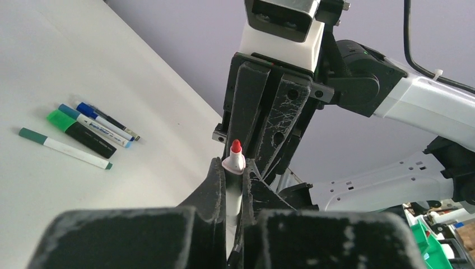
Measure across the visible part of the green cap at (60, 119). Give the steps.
Real size ≈ 3.2 cm
Edge pixels: (51, 113), (69, 126)
Apparent size = √((69 - 51)² + (126 - 113)²) = 22 px
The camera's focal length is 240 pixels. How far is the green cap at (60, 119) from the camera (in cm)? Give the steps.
Depth = focal length · real size / apparent size = 240 · 3.2 / 22 = 34.9 cm
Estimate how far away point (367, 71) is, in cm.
23.7
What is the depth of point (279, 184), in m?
0.663
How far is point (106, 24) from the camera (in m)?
0.619
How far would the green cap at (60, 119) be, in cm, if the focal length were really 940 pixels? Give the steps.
Depth = focal length · real size / apparent size = 940 · 3.2 / 22 = 136.7 cm
